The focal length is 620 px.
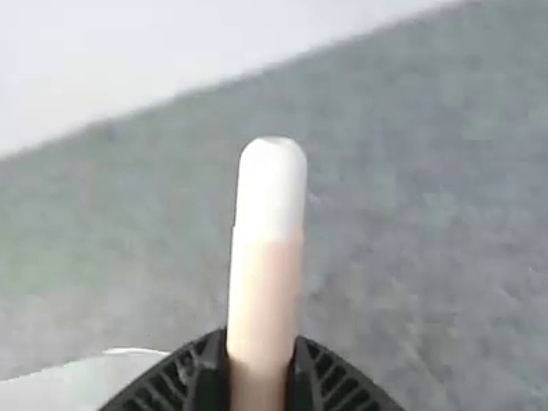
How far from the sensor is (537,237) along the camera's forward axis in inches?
13.40

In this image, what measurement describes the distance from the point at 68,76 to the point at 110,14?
0.083 m

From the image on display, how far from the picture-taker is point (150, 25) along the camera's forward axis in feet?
1.677

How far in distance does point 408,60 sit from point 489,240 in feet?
0.530

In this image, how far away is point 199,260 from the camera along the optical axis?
44.4 centimetres

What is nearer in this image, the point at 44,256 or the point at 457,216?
the point at 457,216

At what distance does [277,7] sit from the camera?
1.617 ft

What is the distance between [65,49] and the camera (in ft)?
1.743

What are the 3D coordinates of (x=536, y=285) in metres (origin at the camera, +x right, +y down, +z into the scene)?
(0.140, 0.043, 0.327)

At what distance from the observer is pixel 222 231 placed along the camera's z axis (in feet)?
1.474

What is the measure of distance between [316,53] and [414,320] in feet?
0.806

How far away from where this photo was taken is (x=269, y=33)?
0.512m

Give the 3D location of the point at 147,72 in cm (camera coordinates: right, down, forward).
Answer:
(-10.8, -11.3, 55.0)

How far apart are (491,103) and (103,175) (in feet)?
1.083

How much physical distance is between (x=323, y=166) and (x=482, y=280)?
14.7cm

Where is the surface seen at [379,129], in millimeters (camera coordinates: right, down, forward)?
(73, -53, 434)

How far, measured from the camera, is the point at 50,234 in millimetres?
555

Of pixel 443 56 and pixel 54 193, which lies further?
pixel 54 193

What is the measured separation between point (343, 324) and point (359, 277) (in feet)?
0.103

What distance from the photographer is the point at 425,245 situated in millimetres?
373

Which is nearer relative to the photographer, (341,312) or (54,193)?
(341,312)
